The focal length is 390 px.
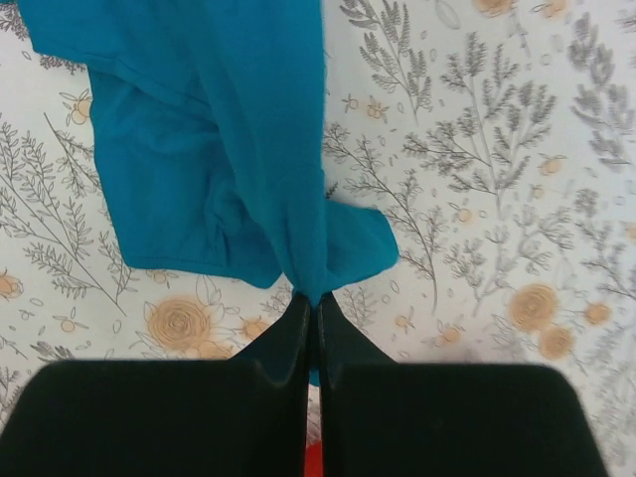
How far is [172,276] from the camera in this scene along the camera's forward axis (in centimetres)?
26.9

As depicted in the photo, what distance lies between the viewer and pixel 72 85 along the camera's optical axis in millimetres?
231

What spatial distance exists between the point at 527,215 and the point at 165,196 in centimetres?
24.7

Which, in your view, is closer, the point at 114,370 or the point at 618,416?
the point at 114,370

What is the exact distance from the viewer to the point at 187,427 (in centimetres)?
3.1

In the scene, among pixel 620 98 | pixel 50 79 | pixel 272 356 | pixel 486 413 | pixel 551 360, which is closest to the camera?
pixel 486 413

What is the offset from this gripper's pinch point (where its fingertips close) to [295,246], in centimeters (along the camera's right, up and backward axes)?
(-0.8, 1.7, -1.0)

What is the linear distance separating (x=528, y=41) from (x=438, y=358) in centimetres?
22.9

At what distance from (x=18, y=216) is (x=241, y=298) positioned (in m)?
0.153

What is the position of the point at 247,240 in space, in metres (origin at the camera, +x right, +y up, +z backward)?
(-0.047, 0.001, -0.259)

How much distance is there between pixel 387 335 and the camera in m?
0.295

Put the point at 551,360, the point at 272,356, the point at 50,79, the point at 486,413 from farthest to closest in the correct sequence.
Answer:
the point at 551,360
the point at 50,79
the point at 272,356
the point at 486,413

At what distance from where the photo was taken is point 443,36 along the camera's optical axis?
240 mm

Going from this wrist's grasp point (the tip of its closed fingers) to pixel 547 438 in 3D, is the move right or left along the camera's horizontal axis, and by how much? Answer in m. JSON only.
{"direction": "right", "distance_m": 0.019}

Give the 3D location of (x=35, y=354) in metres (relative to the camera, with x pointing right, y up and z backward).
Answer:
(-0.203, -0.080, -0.277)

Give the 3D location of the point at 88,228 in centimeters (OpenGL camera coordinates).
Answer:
(-15.1, 1.0, -25.5)

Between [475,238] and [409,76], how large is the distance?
120mm

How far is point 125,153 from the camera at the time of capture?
23.3cm

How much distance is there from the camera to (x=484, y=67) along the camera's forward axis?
24.7 centimetres

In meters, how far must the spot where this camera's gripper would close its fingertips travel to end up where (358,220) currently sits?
0.111

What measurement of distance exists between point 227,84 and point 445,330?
22.9 cm

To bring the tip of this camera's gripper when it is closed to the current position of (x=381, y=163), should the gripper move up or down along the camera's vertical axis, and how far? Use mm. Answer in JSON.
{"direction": "up", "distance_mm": 72}

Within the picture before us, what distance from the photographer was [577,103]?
258mm

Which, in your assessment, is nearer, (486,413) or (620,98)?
(486,413)

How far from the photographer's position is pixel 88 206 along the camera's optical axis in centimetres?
25.1

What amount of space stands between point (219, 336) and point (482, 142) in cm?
22.8

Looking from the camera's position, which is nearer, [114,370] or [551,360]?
[114,370]
